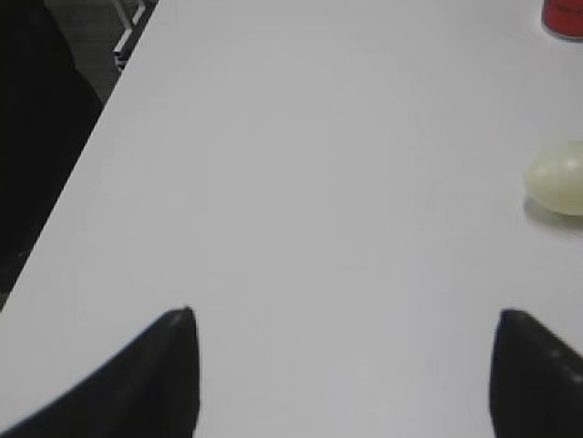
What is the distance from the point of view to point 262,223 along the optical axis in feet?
1.332

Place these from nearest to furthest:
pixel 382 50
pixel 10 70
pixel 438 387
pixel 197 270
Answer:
pixel 438 387 → pixel 197 270 → pixel 382 50 → pixel 10 70

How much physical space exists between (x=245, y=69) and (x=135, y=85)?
0.297 feet

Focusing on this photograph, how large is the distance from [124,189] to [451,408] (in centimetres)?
26.2

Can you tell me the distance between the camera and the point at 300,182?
1.385 ft

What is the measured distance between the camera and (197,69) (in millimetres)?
511

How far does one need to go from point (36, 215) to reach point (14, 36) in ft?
0.683

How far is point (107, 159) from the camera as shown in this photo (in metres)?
0.460

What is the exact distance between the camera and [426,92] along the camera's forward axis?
1.498 feet

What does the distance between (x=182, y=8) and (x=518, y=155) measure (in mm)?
338

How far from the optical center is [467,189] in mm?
398

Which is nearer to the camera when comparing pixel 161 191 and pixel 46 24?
pixel 161 191

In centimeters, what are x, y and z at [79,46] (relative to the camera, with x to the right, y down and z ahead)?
(-62.7, -51.2, 185.1)

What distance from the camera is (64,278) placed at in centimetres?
40.2

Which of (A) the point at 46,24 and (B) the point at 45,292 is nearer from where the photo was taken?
(B) the point at 45,292

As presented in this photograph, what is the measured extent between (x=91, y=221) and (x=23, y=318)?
0.245 feet

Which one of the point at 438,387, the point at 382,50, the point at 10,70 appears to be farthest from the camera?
the point at 10,70

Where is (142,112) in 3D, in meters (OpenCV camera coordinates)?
(-0.116, -0.083, 0.485)

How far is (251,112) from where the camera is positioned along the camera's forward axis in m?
0.471

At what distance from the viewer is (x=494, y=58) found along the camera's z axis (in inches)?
18.50

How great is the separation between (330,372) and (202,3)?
1.250 feet

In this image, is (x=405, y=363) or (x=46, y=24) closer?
(x=405, y=363)

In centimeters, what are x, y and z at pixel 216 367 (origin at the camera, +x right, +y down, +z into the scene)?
(-4.2, 8.3, 35.2)
